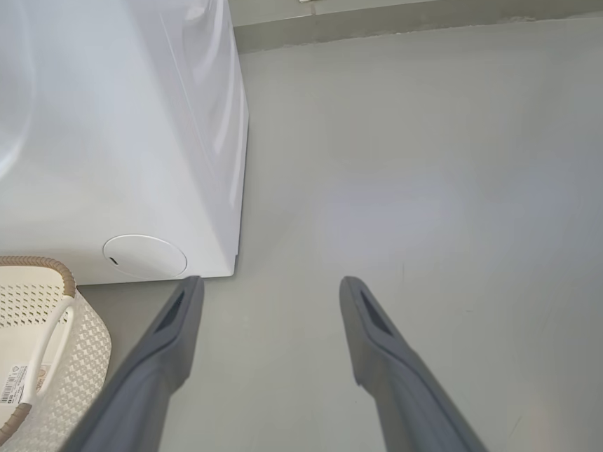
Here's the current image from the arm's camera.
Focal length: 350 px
Prompt: Say which is more distant from the camera: the floor at (x=443, y=189) or the label at (x=11, y=386).
Response: floor

Prompt: Say which is more distant from the camera: the surface at (x=224, y=431) or the big white washing machine at (x=92, y=154).
Response: surface at (x=224, y=431)

Prompt: Say which is more distant from the camera: the surface at (x=468, y=387) or the surface at (x=489, y=293).
Response: surface at (x=489, y=293)

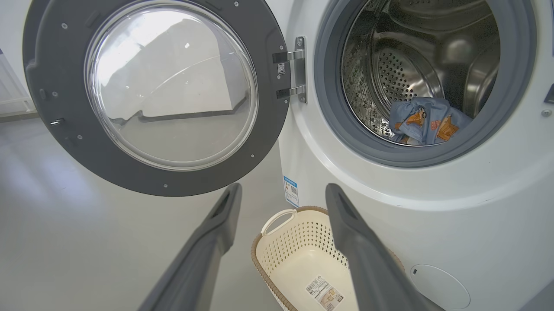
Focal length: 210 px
Prompt: Say which is more distant from the camera: the basket at (x=299, y=235) or the surface at (x=216, y=95).
Response: basket at (x=299, y=235)

Prompt: Say which is more distant from the camera: the surface at (x=305, y=279) or the washing machine door at (x=47, y=86).
Response: surface at (x=305, y=279)

Prompt: Say which is more distant from the camera: the surface at (x=339, y=299) or the drum at (x=398, y=68).
Response: drum at (x=398, y=68)

